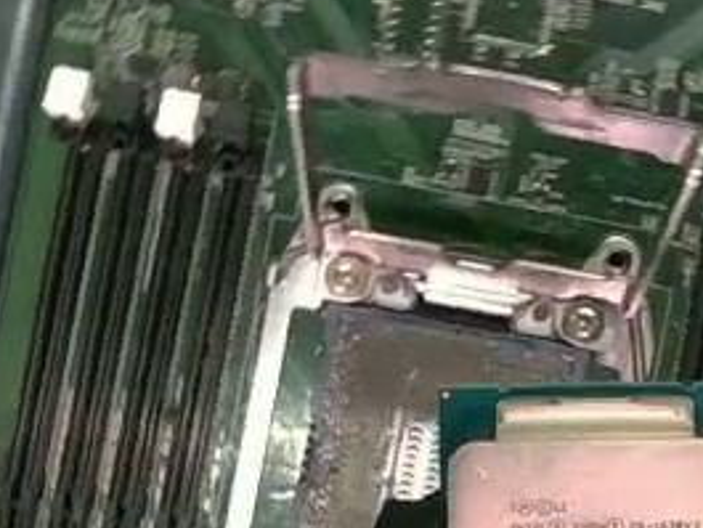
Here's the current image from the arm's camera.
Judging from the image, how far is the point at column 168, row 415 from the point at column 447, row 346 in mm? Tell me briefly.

Approximately 57 mm.

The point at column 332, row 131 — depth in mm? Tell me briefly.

About 211 mm from the camera.

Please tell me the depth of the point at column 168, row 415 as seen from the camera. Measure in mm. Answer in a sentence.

The point at column 168, row 415 sits about 220 mm away.

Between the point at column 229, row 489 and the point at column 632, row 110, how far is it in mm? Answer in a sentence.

That's roughly 110 mm.

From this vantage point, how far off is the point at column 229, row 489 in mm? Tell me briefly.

Close to 220 mm.

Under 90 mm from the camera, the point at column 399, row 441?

no

